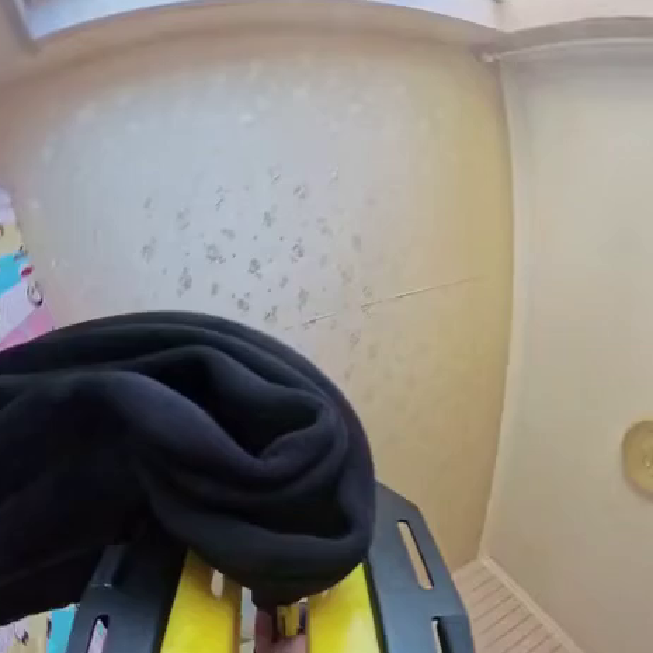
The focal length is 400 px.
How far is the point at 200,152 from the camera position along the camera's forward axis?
4.412ft

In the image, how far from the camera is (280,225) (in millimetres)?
1542

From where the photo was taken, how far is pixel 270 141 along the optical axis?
4.707 feet

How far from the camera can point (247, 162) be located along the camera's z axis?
1427 millimetres

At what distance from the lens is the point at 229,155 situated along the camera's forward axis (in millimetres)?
1391

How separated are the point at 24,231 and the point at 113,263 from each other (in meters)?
0.338

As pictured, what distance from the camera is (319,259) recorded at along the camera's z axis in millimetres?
1642

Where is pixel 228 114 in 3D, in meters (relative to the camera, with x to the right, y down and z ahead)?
(-0.312, -0.773, 1.341)

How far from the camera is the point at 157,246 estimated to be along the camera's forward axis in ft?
4.489

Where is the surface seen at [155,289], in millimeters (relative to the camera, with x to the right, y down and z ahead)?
(-609, -160, 1394)

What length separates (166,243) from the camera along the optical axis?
4.519 feet

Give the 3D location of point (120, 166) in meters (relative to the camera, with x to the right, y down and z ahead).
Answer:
(-0.660, -0.592, 1.238)

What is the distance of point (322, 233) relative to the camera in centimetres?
162.0

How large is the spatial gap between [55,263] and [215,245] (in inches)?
22.51
